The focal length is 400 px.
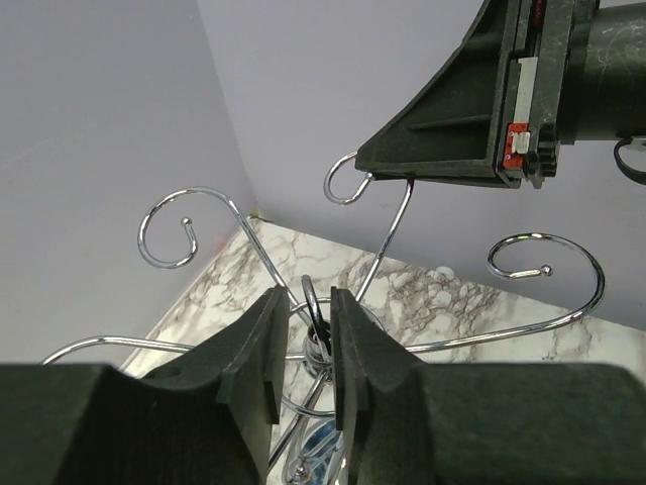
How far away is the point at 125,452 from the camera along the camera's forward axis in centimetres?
3.9

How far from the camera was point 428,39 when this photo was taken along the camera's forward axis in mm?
421

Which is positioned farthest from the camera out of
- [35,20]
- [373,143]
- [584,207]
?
[584,207]

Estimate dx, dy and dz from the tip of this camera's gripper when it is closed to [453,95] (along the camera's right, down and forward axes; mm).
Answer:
(72, -97, 53)

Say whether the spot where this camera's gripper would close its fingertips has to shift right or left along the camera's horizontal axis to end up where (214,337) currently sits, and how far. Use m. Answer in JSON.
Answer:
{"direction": "left", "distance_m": 0.020}

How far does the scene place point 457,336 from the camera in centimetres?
52.9

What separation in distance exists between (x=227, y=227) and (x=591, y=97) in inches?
23.89

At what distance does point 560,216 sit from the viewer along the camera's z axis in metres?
0.488

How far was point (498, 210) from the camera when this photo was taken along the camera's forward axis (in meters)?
0.526

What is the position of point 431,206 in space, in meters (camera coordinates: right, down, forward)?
(0.153, -0.059, 0.574)

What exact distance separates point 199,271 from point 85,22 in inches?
14.59

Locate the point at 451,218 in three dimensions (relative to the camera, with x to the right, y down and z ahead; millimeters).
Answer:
(181, -42, 572)

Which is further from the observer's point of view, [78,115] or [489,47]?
[78,115]

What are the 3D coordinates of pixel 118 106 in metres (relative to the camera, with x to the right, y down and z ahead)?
(-0.242, -0.164, 0.457)

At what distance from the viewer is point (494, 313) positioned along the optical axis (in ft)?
1.795

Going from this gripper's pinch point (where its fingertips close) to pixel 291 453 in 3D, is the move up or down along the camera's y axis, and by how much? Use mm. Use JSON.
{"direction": "down", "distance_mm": 213}

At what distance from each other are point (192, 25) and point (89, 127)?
0.201 meters

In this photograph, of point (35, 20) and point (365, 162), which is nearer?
point (365, 162)

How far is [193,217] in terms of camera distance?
0.615m

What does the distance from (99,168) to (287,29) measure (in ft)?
0.919

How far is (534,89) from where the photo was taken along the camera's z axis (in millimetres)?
164

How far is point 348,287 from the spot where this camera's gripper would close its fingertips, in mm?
458

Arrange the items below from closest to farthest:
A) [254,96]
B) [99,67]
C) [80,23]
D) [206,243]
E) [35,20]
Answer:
[35,20] → [80,23] → [99,67] → [254,96] → [206,243]

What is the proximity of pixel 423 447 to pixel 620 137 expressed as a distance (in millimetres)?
201

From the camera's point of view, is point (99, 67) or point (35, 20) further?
point (99, 67)

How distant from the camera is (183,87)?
531mm

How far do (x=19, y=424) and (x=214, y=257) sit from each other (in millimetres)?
665
